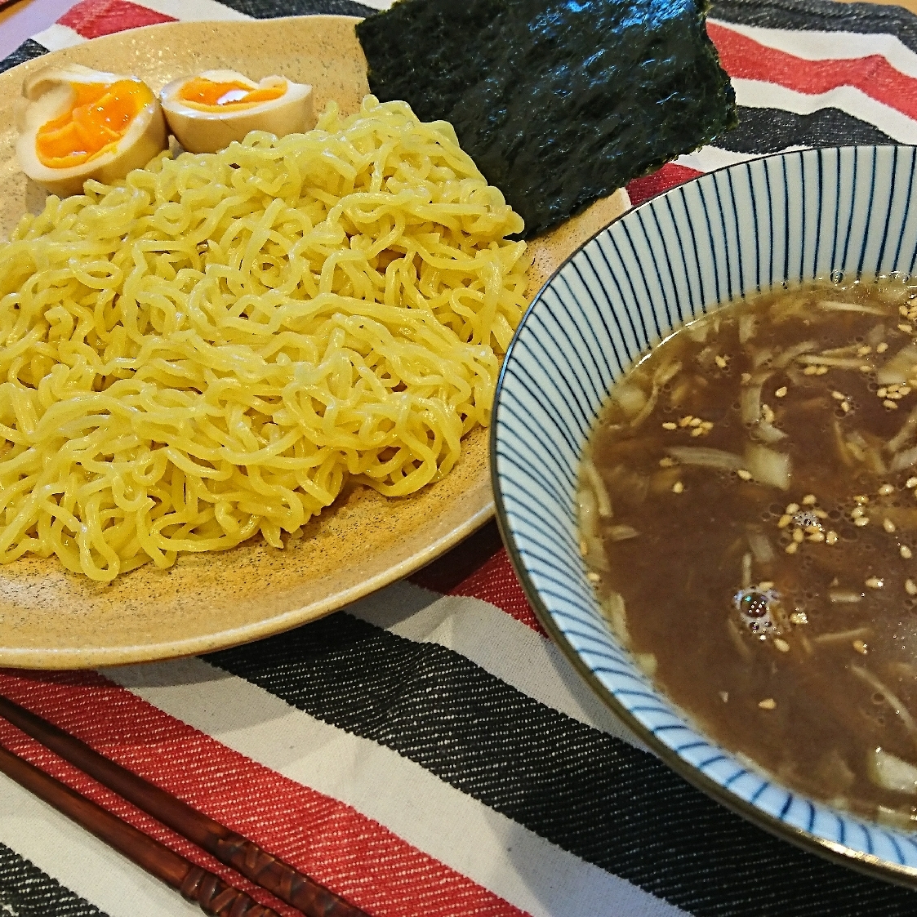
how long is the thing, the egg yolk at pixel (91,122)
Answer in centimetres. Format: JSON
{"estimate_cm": 4.1}
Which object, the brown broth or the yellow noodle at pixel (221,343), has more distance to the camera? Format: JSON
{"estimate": "yellow noodle"}
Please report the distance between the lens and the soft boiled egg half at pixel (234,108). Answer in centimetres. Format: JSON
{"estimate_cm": 36.1}
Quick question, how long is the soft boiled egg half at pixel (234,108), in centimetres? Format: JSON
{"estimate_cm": 4.8}
